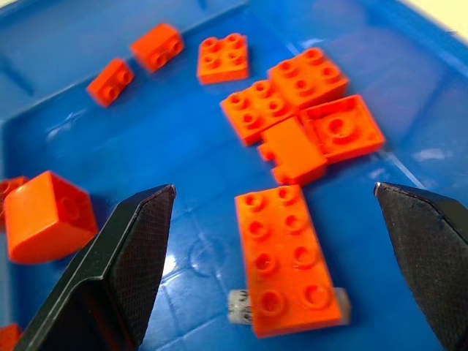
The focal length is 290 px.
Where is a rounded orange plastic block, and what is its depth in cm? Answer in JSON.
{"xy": [49, 216], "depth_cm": 13.3}
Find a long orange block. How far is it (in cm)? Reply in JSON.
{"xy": [291, 292], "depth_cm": 11.4}
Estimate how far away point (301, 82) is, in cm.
16.6
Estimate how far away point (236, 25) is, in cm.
22.3
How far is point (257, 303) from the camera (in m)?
0.115
